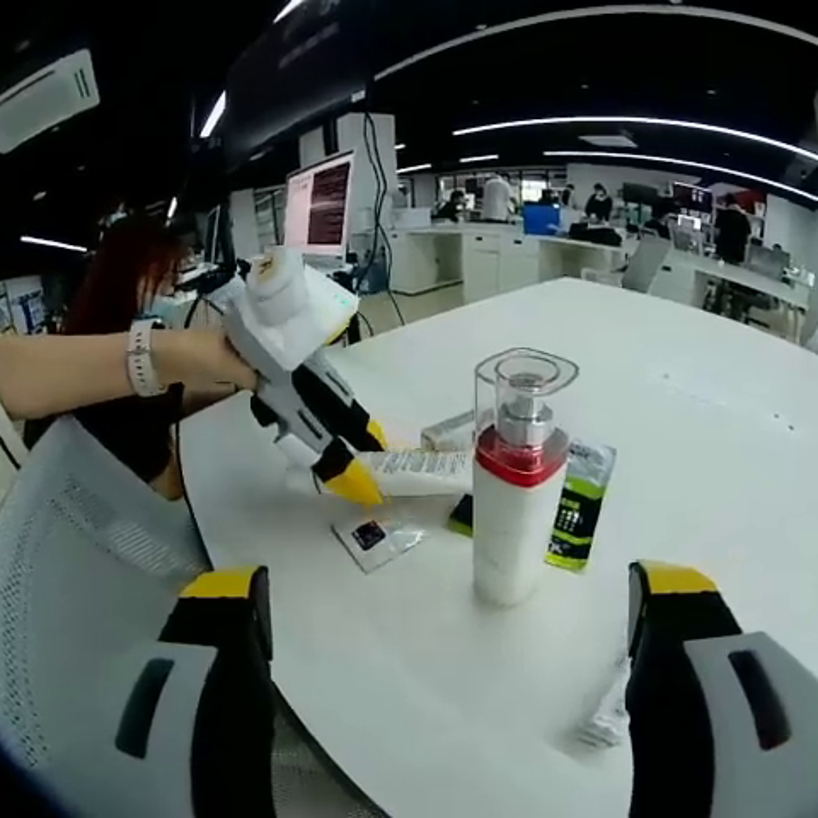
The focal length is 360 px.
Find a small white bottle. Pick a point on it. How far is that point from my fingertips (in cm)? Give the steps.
Where the fingertips would meet: pixel (479, 556), depth ≈ 12.8 cm
Small white bottle: pixel (520, 450), depth ≈ 15.6 cm
Ahead = object depth - fingertip depth = 15.6 - 12.8 = 2.8 cm
Right of the fingertips ≈ 2.0 cm
Down from the fingertips ≈ -3.7 cm
Straight-line distance = sqrt(ahead^2 + right^2 + down^2) = sqrt(2.8^2 + 2.0^2 + (-3.7)^2) = 5.1 cm
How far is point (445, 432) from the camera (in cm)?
34.4
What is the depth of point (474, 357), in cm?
56.7
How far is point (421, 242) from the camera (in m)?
3.42
